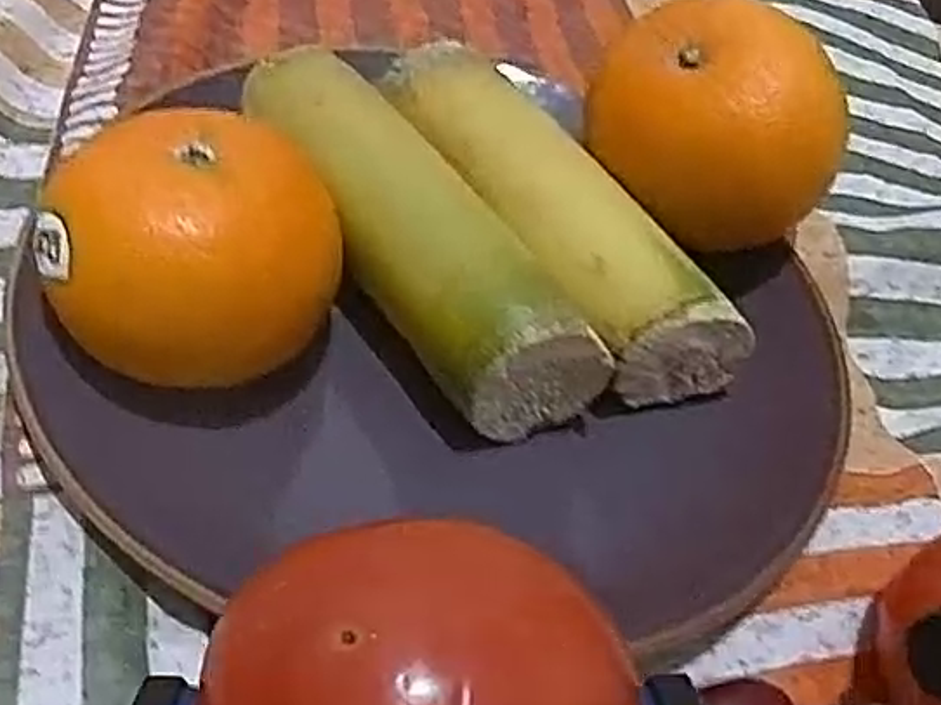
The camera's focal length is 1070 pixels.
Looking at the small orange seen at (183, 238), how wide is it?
6.3 centimeters

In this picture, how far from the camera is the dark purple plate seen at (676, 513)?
22.3 centimeters

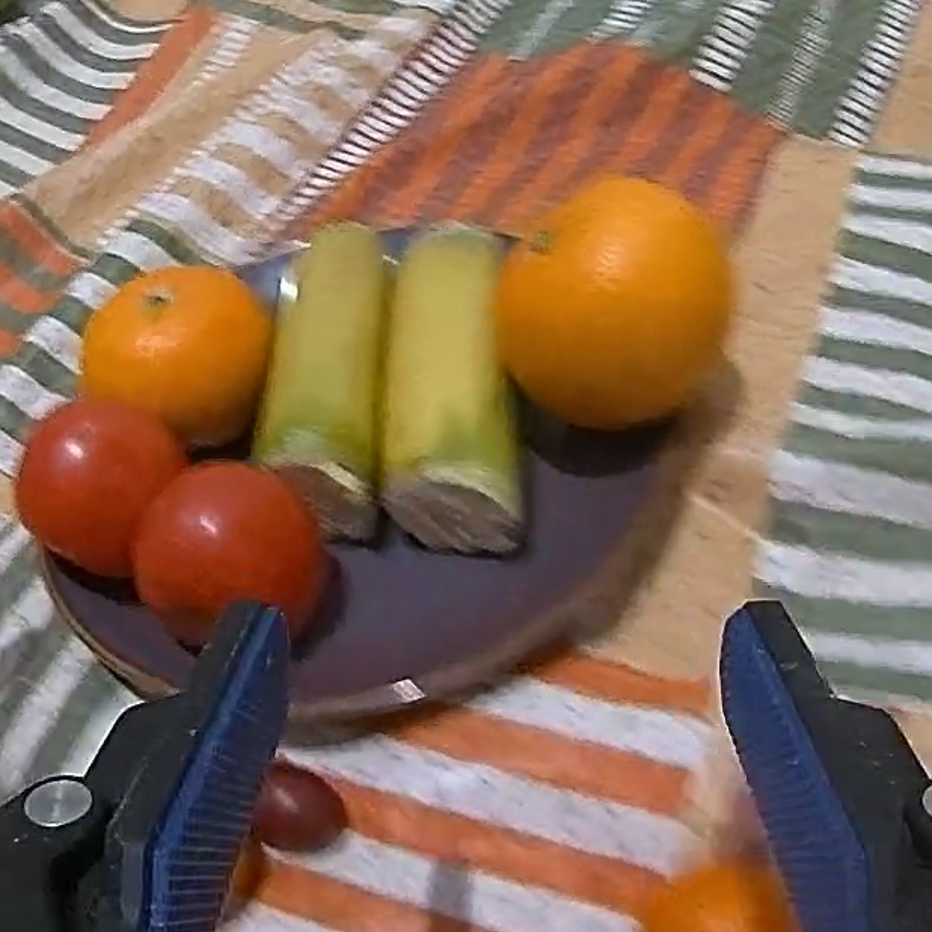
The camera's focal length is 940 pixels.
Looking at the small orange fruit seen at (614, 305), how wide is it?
6.5 centimeters

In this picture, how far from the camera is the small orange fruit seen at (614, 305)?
22.2 centimeters

